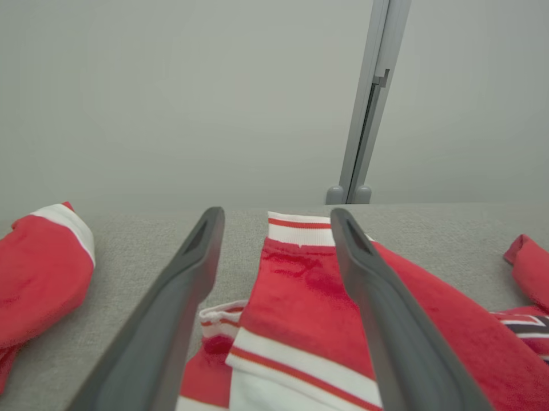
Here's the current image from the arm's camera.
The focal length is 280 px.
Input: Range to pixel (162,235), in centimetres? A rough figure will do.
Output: Maybe 29 cm.
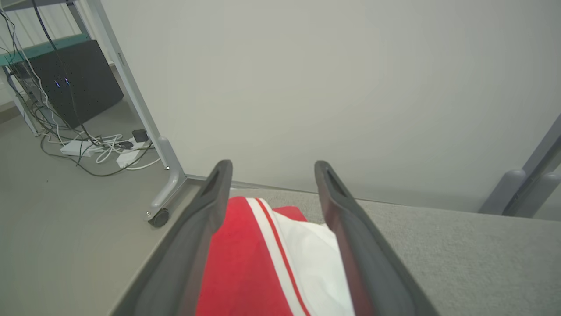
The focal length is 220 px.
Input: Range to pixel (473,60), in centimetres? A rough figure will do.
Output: Maybe 36 cm.
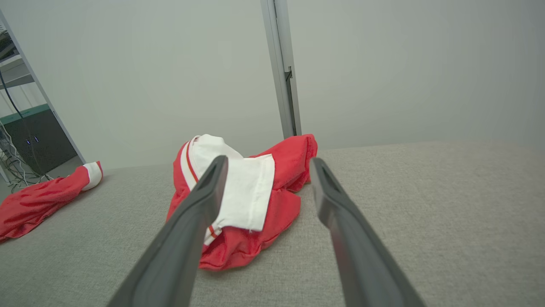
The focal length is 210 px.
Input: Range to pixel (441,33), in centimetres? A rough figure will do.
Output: Maybe 50 cm.
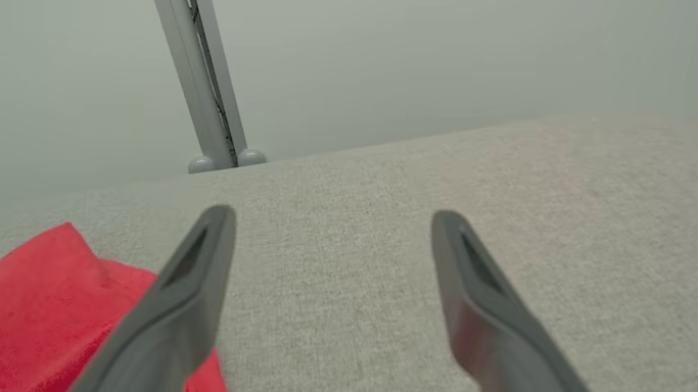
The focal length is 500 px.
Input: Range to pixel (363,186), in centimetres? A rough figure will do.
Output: Maybe 33 cm.
